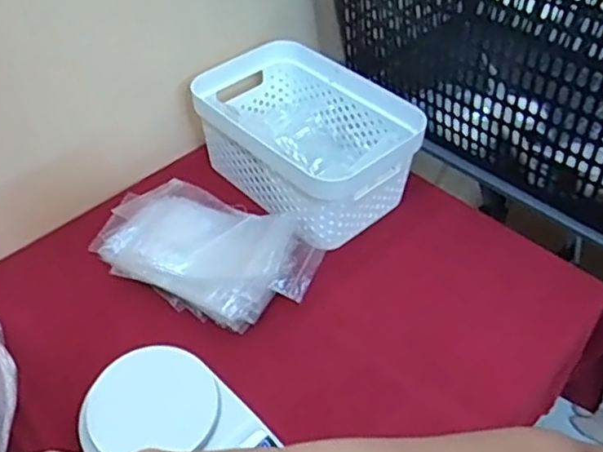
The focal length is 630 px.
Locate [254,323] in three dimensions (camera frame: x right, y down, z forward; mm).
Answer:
(-47, 98, 635)

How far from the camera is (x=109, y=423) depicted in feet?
1.755

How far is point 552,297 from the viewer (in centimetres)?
70.9

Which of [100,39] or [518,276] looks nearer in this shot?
[518,276]

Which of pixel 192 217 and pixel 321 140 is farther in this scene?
pixel 321 140

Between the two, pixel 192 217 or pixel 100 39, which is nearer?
pixel 192 217

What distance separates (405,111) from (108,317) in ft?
1.312

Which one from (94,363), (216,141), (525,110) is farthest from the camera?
(216,141)

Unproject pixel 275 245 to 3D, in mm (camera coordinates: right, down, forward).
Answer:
(-28, 20, 662)

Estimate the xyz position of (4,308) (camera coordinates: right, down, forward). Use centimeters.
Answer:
(-31.7, 8.9, 65.9)

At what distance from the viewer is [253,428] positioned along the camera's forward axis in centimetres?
55.7

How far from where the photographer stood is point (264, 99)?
0.858 metres

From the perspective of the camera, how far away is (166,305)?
658mm

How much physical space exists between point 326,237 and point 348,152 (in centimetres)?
15.8

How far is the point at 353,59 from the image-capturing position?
85.0 cm

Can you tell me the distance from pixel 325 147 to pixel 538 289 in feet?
0.958

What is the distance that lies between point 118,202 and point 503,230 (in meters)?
0.454

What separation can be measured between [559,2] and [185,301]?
0.463m

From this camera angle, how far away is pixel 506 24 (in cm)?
62.8

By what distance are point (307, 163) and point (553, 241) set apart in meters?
0.561

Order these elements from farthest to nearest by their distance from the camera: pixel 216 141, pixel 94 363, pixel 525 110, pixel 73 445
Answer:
pixel 216 141
pixel 525 110
pixel 94 363
pixel 73 445

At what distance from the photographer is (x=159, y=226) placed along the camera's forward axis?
703 millimetres

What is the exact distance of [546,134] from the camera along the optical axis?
68.4cm
